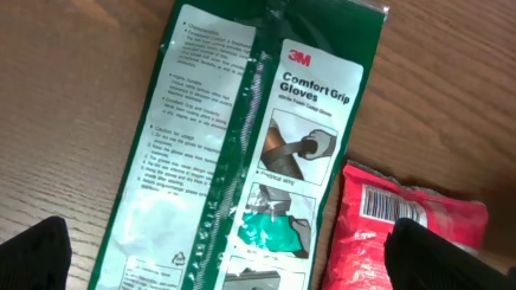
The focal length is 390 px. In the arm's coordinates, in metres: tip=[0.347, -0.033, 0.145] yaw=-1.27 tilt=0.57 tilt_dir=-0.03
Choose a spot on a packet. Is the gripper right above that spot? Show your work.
Packet: pixel (268, 45)
Spot straight below the gripper: (175, 176)
Offset right in the picture: about 0.058 m
Offset up in the picture: about 0.083 m
Picture right, in the arm's axes = (cos(yaw), sin(yaw)) = (cos(-1.27), sin(-1.27)) = (0.296, -0.955)
Picture up, in the arm's axes = (-sin(yaw), cos(yaw)) = (0.955, 0.296)
Move = offset right * picture right + offset up * picture up = 0.058 * (0.296, -0.955) + 0.083 * (0.955, 0.296) = (0.096, -0.031) m
Target = tip + move = (0.347, -0.033) + (0.096, -0.031) = (0.443, -0.064) m
Length of the move = sqrt(0.096^2 + (-0.031)^2) = 0.101 m
Lined up (within 0.02 m)? 0.101 >= 0.02, so no
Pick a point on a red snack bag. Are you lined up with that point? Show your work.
Red snack bag: pixel (376, 203)
Spot straight below the gripper: (175, 176)
Offset right in the picture: about 0.127 m
Offset up in the picture: about -0.016 m
Picture right, in the arm's axes = (cos(yaw), sin(yaw)) = (cos(-1.27), sin(-1.27)) = (0.296, -0.955)
Picture up, in the arm's axes = (-sin(yaw), cos(yaw)) = (0.955, 0.296)
Move = offset right * picture right + offset up * picture up = 0.127 * (0.296, -0.955) + (-0.016) * (0.955, 0.296) = (0.022, -0.126) m
Target = tip + move = (0.347, -0.033) + (0.022, -0.126) = (0.369, -0.159) m
Length of the move = sqrt(0.022^2 + (-0.126)^2) = 0.128 m
Lined up (within 0.02 m)? 0.128 >= 0.02, so no
